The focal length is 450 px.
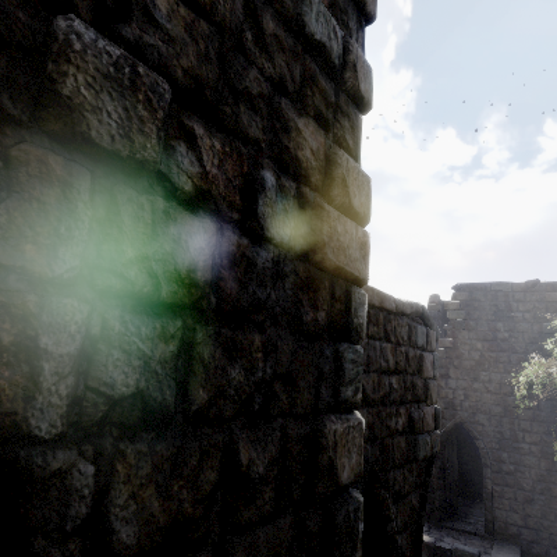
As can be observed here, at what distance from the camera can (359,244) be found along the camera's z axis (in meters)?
2.93

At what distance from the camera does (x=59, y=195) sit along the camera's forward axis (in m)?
1.27

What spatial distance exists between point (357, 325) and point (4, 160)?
221 centimetres

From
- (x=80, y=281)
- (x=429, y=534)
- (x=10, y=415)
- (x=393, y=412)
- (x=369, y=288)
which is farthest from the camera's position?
(x=429, y=534)

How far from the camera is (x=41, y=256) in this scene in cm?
123

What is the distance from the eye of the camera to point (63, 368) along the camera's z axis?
1285mm

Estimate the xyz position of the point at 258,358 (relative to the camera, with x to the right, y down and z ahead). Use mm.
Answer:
(-96, 355, 2069)

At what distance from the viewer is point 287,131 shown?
7.68 feet

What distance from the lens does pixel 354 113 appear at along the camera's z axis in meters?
3.09

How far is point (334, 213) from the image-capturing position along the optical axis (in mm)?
2628

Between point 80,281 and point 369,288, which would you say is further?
point 369,288

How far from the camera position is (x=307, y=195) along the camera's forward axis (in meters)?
2.49

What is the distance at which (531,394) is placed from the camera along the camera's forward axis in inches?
728

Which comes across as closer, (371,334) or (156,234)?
(156,234)

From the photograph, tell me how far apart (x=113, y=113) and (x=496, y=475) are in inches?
828

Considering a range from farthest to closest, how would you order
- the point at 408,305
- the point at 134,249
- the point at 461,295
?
the point at 461,295 > the point at 408,305 > the point at 134,249

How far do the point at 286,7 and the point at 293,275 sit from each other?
4.92ft

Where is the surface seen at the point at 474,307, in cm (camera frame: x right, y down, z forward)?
(841, 114, 2000)

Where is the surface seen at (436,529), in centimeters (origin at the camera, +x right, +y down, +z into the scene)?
(607, 964, 1875)

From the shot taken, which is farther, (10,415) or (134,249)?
(134,249)

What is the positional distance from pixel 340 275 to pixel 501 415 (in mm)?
18961

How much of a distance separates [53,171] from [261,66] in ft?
4.30

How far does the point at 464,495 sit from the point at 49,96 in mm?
24850
